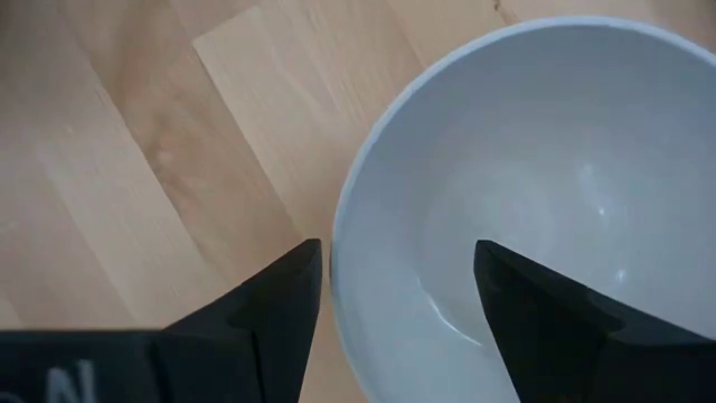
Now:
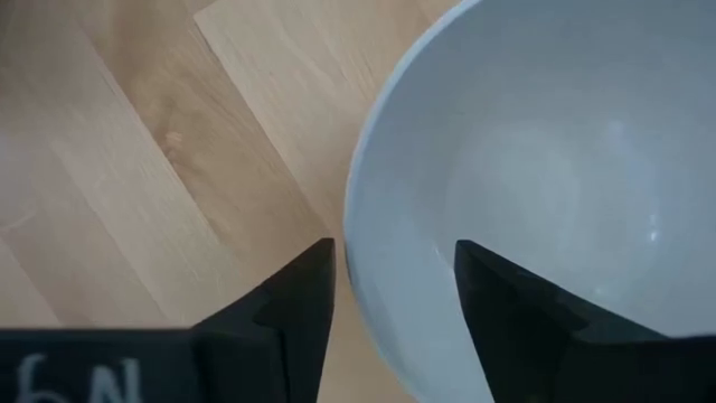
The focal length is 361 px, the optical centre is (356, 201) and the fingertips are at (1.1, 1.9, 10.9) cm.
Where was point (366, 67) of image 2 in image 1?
[357, 98]
